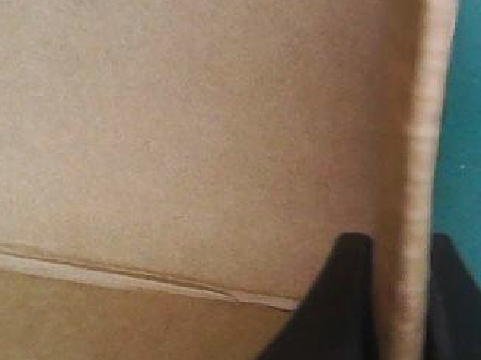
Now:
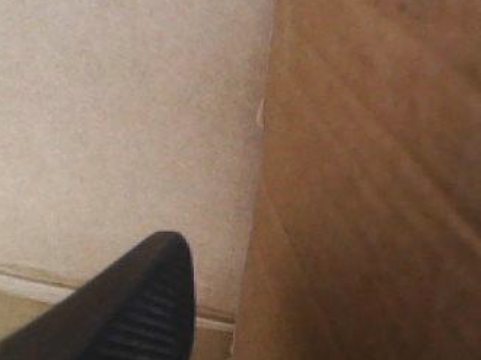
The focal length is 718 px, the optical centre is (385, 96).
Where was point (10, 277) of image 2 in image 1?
[19, 256]
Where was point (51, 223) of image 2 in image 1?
[55, 204]
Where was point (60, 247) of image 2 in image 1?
[64, 225]
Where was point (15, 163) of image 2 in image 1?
[22, 149]
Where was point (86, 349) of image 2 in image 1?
on the gripper
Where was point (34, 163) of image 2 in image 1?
[39, 148]
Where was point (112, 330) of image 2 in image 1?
on the gripper
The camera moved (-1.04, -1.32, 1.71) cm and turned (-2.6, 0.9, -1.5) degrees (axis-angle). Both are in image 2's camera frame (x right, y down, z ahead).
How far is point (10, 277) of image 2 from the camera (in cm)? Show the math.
Same point in image 1: (19, 256)
Lens distortion: small
Without the rotation = (19, 256) rotated by (2.6, -0.9, 1.5) degrees = (4, 214)
Disparity in y = 214 - 277 = -63 px
Pixels from centre = 214 - 96 = 118 px
Depth = (focal length * move down - pixels from centre * move ahead) / disparity = (718 * (-1.32) - 118 * 1.71) / (-63) = (-947.76 - 201.78) / (-63) = -1149.54 / (-63) = 18.2 cm
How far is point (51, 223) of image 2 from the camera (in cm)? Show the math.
Same point in image 1: (55, 204)
Lens distortion: small
Without the rotation = (55, 204) rotated by (2.6, -0.9, 1.5) degrees = (41, 163)
Disparity in y = 163 - 223 = -60 px
Pixels from centre = 163 - 96 = 67 px
Depth = (focal length * move down - pixels from centre * move ahead) / disparity = (718 * (-1.32) - 67 * 1.71) / (-60) = (-947.76 - 114.57) / (-60) = -1062.33 / (-60) = 17.7 cm
